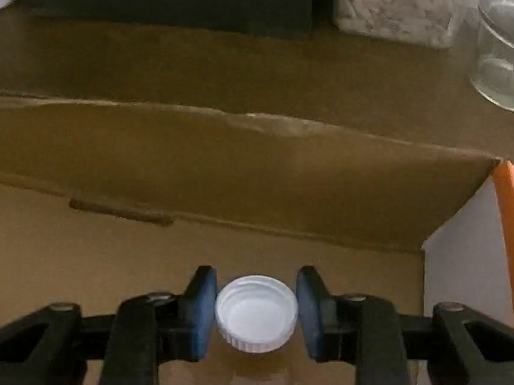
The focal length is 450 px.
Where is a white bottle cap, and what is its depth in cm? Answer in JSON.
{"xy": [256, 313], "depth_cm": 13.8}
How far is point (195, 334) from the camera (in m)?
0.093
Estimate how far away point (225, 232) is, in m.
0.209
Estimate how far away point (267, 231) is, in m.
0.209
